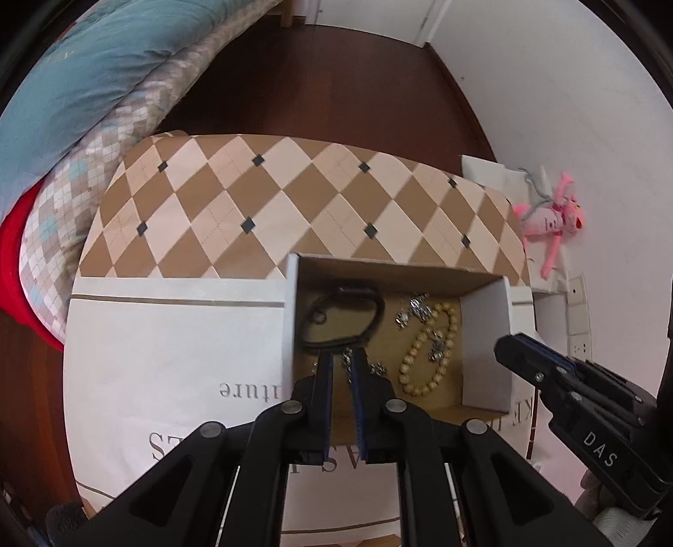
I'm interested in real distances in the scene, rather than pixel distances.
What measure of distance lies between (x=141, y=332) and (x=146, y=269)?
61 mm

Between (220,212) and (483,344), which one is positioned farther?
(220,212)

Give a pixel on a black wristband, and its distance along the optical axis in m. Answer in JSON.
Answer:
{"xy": [344, 317], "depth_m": 0.226}

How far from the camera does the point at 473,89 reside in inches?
40.19

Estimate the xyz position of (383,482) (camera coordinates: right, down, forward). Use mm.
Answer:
(44, 195, 184)

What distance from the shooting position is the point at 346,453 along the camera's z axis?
19.0 centimetres

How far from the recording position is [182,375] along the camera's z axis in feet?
0.61

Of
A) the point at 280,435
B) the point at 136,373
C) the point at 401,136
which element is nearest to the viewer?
the point at 280,435

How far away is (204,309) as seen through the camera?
0.21 metres

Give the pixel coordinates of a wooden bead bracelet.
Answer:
(429, 351)

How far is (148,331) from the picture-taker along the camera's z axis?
0.19m

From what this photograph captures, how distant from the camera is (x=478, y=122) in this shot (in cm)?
102.6

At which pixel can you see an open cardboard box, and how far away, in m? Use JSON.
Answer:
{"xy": [484, 334], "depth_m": 0.208}

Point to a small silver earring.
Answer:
[346, 360]

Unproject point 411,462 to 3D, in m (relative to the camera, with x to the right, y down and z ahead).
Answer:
(0.018, 0.044, 0.048)

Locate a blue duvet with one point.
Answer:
[80, 83]

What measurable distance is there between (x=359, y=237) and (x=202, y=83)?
1.27 meters

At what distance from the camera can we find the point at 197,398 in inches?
7.17

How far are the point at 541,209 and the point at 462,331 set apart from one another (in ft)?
2.13

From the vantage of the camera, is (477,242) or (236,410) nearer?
(236,410)

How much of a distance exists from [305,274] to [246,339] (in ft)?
0.26

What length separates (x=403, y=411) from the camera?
6.9 centimetres
